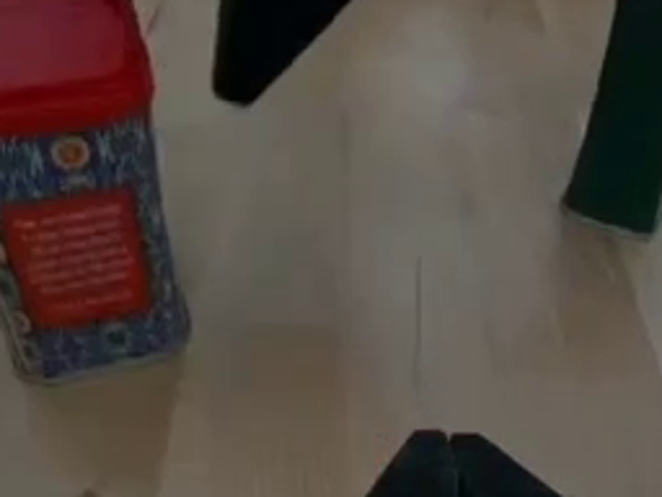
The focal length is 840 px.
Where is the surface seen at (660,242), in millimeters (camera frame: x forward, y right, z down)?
(266, 107, -2)

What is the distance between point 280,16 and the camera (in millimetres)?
232

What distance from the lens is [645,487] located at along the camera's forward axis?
19.5cm

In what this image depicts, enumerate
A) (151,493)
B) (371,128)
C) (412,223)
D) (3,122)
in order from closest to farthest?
(3,122), (151,493), (412,223), (371,128)

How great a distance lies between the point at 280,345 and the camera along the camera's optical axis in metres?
0.23

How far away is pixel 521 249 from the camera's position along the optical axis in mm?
263

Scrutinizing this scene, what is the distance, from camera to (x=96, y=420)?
0.693ft

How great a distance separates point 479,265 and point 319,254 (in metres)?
0.05

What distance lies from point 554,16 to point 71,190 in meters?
0.27

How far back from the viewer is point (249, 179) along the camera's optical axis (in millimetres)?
289

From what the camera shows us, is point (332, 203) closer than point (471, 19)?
Yes

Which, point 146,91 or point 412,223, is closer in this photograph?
point 146,91

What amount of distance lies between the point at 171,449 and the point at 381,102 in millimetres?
173

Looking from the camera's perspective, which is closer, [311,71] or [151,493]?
[151,493]

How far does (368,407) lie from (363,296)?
42mm

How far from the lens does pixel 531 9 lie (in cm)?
39.3

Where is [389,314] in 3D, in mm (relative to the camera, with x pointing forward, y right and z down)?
(240, 17, 19)

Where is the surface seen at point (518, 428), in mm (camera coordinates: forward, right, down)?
(208, 48, 46)

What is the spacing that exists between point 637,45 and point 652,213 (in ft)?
0.18

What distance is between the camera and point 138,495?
0.19m

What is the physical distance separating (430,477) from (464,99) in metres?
0.26

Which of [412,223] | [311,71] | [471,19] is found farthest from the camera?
[471,19]

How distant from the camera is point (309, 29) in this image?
0.24m
